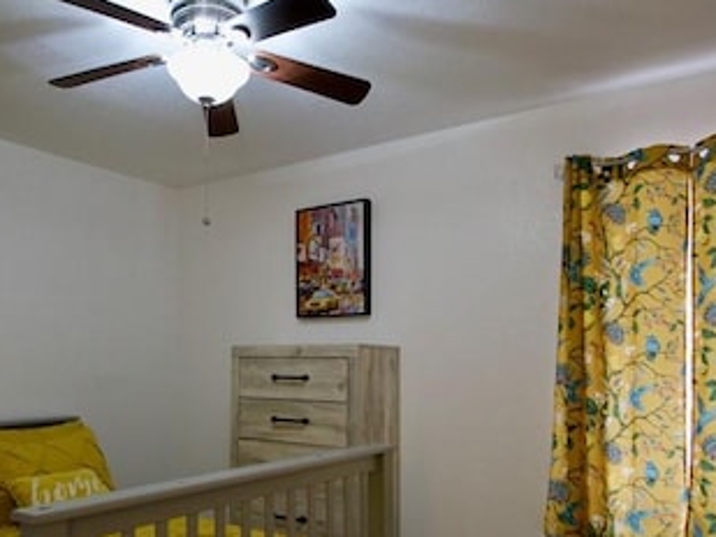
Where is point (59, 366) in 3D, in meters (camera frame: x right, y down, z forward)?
(-1.59, 0.52, 3.47)

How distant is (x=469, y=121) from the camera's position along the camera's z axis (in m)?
3.33

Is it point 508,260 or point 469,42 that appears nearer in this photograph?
point 469,42

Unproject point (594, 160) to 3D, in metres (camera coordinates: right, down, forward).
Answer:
(0.94, -0.42, 3.00)

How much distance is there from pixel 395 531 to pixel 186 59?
1.73m

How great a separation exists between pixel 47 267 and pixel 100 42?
1531 mm

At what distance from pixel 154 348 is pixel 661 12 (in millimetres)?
3027

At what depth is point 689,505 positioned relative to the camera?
2619 mm

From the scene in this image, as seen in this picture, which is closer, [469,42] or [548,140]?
[469,42]

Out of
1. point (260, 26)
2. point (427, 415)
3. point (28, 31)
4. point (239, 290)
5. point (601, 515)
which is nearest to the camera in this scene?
point (260, 26)

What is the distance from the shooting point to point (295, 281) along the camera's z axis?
3803mm

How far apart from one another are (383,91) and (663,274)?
130 cm

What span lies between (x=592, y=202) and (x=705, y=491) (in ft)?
3.85

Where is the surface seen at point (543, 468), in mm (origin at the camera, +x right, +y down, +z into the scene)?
(776, 863, 2975)

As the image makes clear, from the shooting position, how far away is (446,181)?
3.40 m

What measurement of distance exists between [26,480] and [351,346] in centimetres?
155

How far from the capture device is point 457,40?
2513 millimetres

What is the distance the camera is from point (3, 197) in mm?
3299

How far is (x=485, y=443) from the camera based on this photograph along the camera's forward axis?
3125 millimetres

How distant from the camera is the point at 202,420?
4038mm

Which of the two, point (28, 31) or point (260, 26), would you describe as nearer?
point (260, 26)

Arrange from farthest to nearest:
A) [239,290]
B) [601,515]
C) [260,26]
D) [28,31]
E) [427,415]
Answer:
[239,290] > [427,415] > [601,515] > [28,31] > [260,26]

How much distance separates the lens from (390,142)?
11.7 ft
